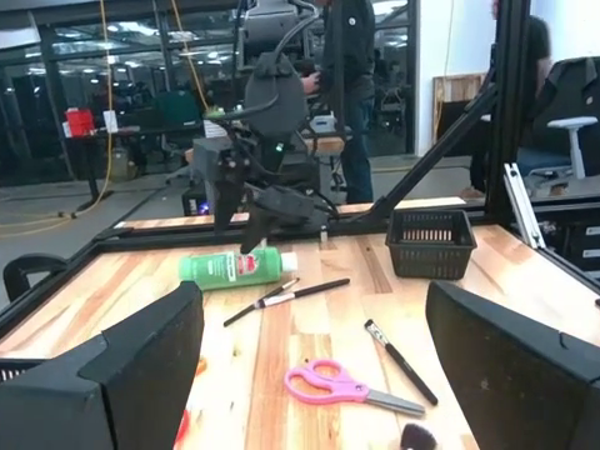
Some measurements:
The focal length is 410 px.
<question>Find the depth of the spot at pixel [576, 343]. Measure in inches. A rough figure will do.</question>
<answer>The depth of the spot at pixel [576, 343] is 3 in.</answer>
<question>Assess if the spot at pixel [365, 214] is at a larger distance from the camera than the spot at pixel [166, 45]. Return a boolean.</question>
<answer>False</answer>
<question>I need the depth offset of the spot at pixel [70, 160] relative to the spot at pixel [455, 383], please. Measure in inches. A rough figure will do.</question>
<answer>Subtracting the depth of the spot at pixel [455, 383] from that of the spot at pixel [70, 160] gives 147 in.</answer>
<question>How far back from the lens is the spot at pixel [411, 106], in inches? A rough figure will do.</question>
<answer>Seen from the camera, the spot at pixel [411, 106] lies at a depth of 148 in.</answer>
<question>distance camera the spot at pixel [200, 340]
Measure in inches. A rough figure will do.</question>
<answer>The camera is separated from the spot at pixel [200, 340] by 4 in.</answer>
